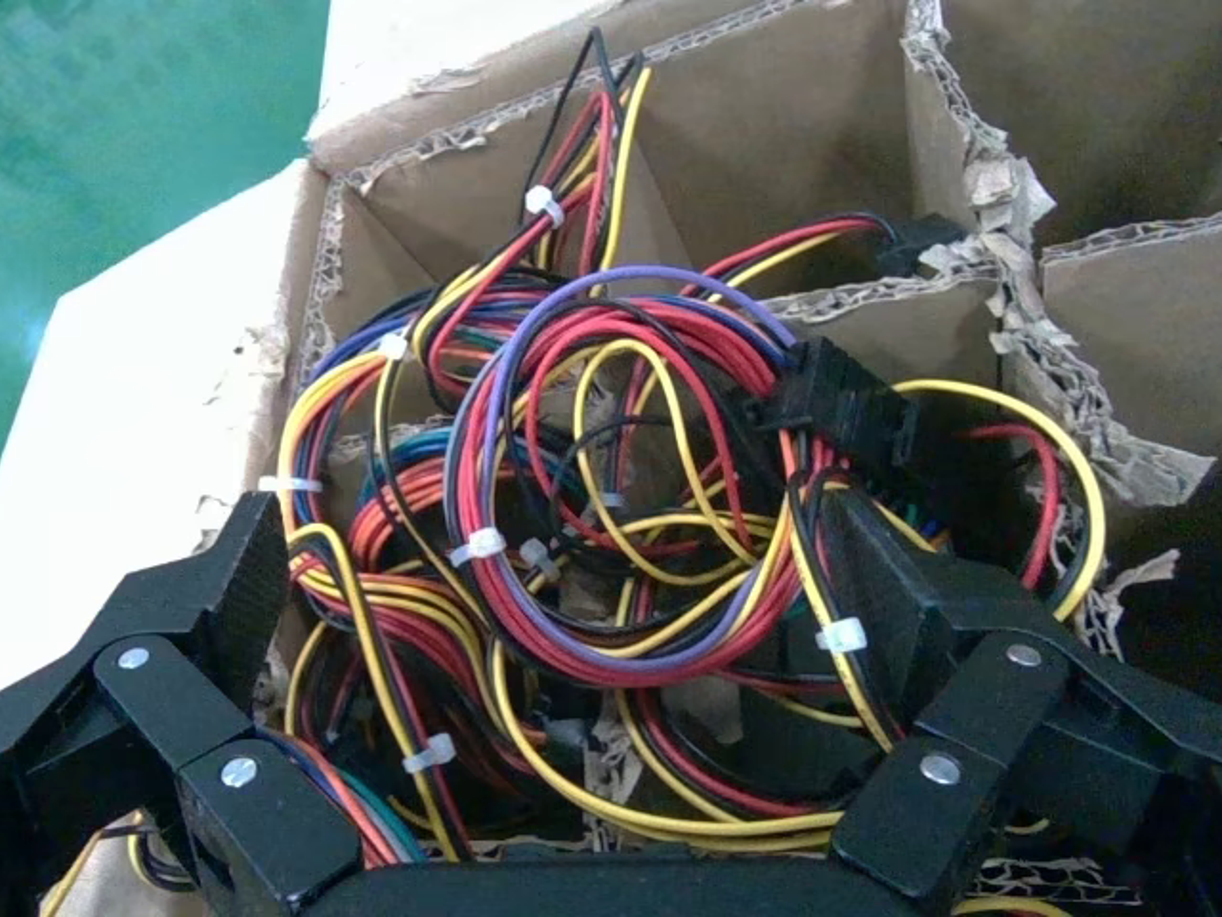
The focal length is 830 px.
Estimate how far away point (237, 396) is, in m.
0.220
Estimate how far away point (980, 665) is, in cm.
9.9
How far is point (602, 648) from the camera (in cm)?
15.6
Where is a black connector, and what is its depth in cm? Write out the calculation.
Pixel: (934, 230)
Edges: (878, 267), (944, 218)
Apparent size = √((944 - 878)² + (267 - 218)²) = 82 px
Real size ≈ 1.7 cm
Distance = focal length × real size / apparent size = 830 × 1.7 / 82 = 17.2 cm
